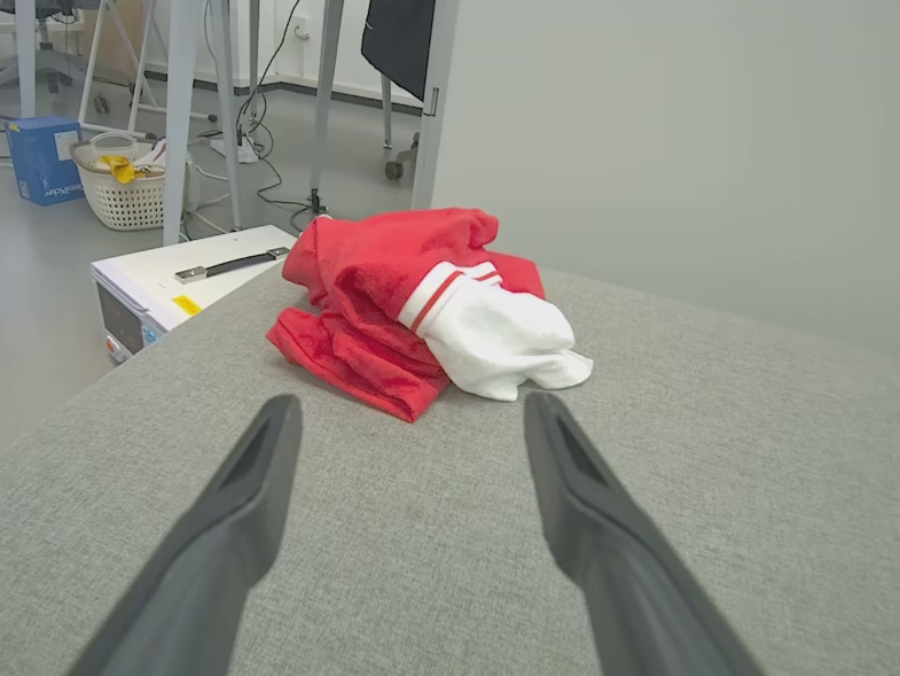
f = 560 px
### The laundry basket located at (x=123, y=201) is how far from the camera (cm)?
roughly 116.4 centimeters

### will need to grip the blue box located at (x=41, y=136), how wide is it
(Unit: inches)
roughly 4.9 inches

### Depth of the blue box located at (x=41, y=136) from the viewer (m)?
roughly 1.215 meters

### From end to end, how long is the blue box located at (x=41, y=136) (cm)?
roughly 18.4 centimeters

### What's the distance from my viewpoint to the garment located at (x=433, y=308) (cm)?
roughly 26.9 centimeters

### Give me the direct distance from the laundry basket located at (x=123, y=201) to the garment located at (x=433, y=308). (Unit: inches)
roughly 43.9 inches

